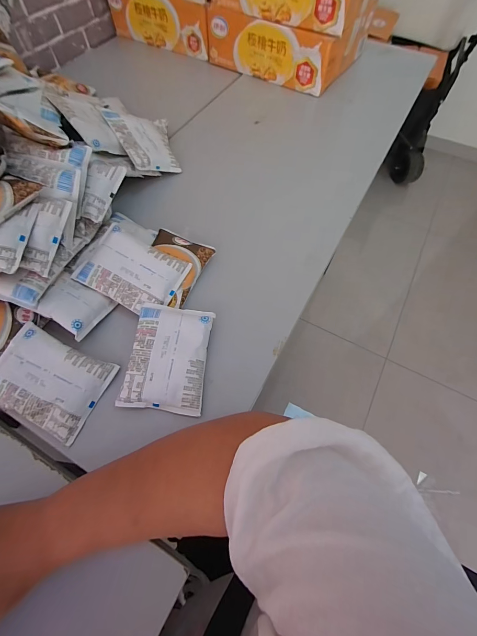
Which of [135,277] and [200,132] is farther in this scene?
[200,132]

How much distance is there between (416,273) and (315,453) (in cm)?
144.1

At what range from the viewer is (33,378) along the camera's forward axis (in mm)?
342

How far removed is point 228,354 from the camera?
38.6 centimetres

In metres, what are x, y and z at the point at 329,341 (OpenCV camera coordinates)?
(0.387, 0.101, 1.262)

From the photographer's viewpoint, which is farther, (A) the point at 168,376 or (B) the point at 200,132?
(B) the point at 200,132

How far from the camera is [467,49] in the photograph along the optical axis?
50.05 inches

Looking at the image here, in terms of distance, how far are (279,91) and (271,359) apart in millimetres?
664

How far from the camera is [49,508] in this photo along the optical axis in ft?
0.821

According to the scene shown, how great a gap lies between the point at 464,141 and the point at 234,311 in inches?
80.12

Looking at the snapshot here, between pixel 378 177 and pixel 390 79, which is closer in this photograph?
pixel 390 79

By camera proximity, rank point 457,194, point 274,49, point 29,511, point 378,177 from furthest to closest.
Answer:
point 457,194
point 378,177
point 274,49
point 29,511

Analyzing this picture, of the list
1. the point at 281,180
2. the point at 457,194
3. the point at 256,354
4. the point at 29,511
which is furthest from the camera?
the point at 457,194

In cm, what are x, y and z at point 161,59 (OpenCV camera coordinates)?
(-20.2, -67.6, 77.9)

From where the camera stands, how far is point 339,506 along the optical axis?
20.5 centimetres

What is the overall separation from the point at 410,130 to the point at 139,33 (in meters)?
1.286

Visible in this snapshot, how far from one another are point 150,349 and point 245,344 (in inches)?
4.74

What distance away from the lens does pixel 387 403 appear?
3.641 feet

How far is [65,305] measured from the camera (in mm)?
378

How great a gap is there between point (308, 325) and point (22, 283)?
1.092 metres

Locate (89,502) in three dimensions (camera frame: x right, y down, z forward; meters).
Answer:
(-0.124, 0.153, 0.247)

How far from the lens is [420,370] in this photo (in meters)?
1.167

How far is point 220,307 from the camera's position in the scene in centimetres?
42.4
